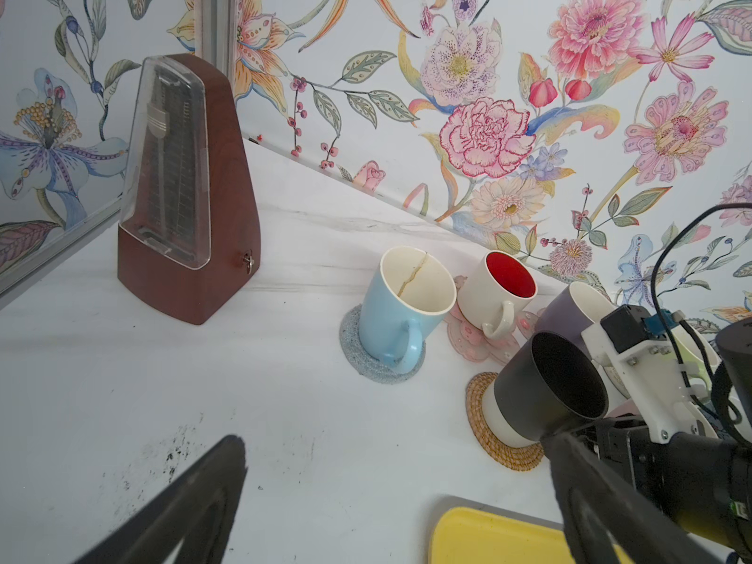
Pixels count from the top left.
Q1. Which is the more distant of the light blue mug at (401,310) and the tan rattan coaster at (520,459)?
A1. The tan rattan coaster.

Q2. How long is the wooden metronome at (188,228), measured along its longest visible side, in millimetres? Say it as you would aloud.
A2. Two hundred eight millimetres.

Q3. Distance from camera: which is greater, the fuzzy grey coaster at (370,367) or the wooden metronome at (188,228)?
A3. The fuzzy grey coaster.

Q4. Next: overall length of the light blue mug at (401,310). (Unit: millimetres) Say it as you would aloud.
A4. One hundred twenty-one millimetres.

